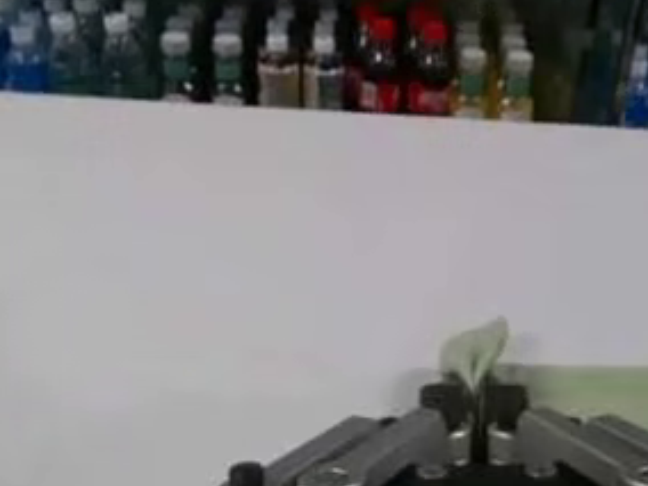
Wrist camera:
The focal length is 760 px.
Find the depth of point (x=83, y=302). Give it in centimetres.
approx. 27 centimetres
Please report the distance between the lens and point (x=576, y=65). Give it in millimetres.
approx. 1006 millimetres
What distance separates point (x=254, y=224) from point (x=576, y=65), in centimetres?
approx. 83 centimetres
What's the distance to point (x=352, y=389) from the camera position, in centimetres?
approx. 24 centimetres
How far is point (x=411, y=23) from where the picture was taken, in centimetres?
approx. 112 centimetres
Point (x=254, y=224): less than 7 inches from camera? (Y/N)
N
